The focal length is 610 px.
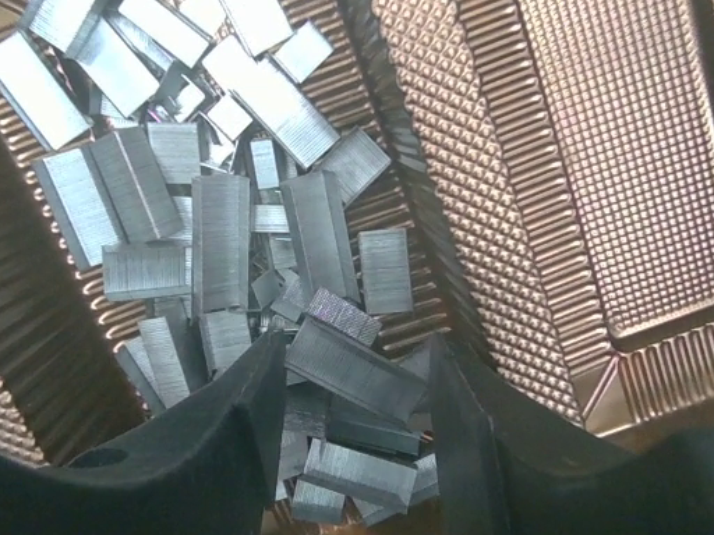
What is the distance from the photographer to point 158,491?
6.4 cm

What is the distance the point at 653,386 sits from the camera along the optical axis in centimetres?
17.8

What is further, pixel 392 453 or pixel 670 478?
pixel 392 453

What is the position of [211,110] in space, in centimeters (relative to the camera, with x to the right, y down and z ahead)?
(-3.5, -3.8, 14.6)

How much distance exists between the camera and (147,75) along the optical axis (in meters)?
0.146

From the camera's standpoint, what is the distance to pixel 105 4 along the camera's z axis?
142mm

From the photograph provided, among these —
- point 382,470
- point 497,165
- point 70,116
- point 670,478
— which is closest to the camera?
point 670,478

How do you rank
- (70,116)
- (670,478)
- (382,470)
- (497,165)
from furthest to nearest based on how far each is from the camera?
(382,470) > (70,116) > (497,165) > (670,478)

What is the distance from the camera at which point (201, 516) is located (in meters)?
0.078

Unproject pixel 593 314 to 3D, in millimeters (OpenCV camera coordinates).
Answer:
(68, 13, 172)

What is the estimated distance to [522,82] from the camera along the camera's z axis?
0.154 m

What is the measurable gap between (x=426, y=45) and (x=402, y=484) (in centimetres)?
12.0

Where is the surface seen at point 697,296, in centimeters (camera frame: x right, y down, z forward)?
(9.9, 0.8, 17.2)

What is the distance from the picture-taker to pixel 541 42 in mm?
153

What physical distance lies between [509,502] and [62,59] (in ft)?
0.463

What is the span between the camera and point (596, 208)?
165mm

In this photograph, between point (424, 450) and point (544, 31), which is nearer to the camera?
point (544, 31)

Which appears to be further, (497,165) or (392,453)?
(392,453)

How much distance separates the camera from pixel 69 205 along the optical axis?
0.500 ft

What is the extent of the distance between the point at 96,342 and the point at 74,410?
2.0 centimetres

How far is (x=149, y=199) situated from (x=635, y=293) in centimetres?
13.5

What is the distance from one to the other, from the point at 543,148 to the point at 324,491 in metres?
0.116

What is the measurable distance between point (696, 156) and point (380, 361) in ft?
0.337
